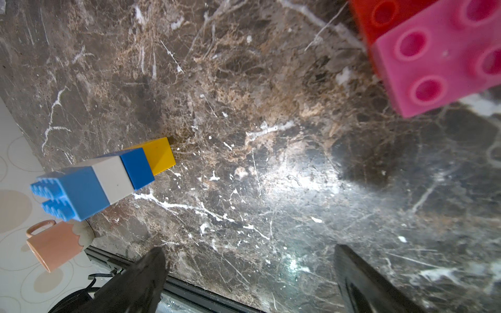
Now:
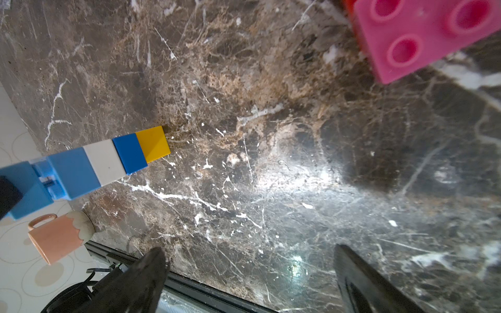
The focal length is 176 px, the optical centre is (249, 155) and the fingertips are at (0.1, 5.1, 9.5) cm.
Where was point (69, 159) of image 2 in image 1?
[78, 179]
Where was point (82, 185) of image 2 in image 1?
[91, 205]
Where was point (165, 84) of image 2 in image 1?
[171, 96]
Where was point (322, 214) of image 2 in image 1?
[331, 228]
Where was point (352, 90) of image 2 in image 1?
[364, 111]
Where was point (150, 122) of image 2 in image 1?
[155, 133]
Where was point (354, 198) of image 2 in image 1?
[364, 214]
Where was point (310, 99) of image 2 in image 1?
[322, 118]
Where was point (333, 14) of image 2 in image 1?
[347, 37]
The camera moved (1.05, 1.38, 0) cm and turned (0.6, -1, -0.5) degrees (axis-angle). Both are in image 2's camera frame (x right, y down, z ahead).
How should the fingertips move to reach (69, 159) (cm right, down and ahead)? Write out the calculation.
Same point in image 1: (78, 179)
Lens distortion: small
Corrected for the turn = (78, 179) rotated by (-0.6, 1, 0.5) degrees = (83, 179)
Parallax in y = 179 - 159 = 20 px
Pixels from centre = 179 - 155 = 24 px
Depth = (focal length * move down - pixels from centre * move ahead) / parallax = (176 * 1.38 - 24 * 0) / 20 = (242.88 - 0) / 20 = 242.88 / 20 = 12.1 cm
Right of the camera = (x - centre x) * depth / focal length = (69 - 249) * 12.1 / 176 = -12.4 cm
Down from the camera = (y - centre y) * depth / focal length = (159 - 155) * 12.1 / 176 = 0.3 cm
From the fingertips = (right, down, depth) - fingertips = (-12.4, 0.3, 12.1) - (0.1, 5.1, 9.5) = (-12.5, -4.8, 2.6) cm
Between the fingers? no
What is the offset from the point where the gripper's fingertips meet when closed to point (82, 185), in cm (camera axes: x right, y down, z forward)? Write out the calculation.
Same point in image 1: (91, 205)
Lens distortion: small
Corrected for the turn = (91, 205) rotated by (-0.6, 1, 0.5) degrees = (96, 205)
Parallax in y = 205 - 185 = 20 px
Pixels from centre = 205 - 155 = 50 px
Depth = (focal length * move down - pixels from centre * move ahead) / parallax = (176 * 1.38 - 50 * 0) / 20 = (242.88 - 0) / 20 = 242.88 / 20 = 12.1 cm
Right of the camera = (x - centre x) * depth / focal length = (82 - 249) * 12.1 / 176 = -11.5 cm
Down from the camera = (y - centre y) * depth / focal length = (185 - 155) * 12.1 / 176 = 2.1 cm
From the fingertips = (right, down, depth) - fingertips = (-11.5, 2.1, 12.1) - (0.1, 5.1, 9.5) = (-11.6, -3.0, 2.6) cm
Between the fingers? no
